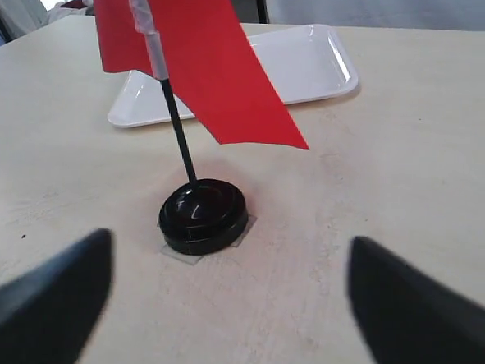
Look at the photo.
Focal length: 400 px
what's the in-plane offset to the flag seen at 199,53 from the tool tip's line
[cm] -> left: 1.3 / up: 4.9
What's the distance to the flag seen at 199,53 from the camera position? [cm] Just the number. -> 23.9
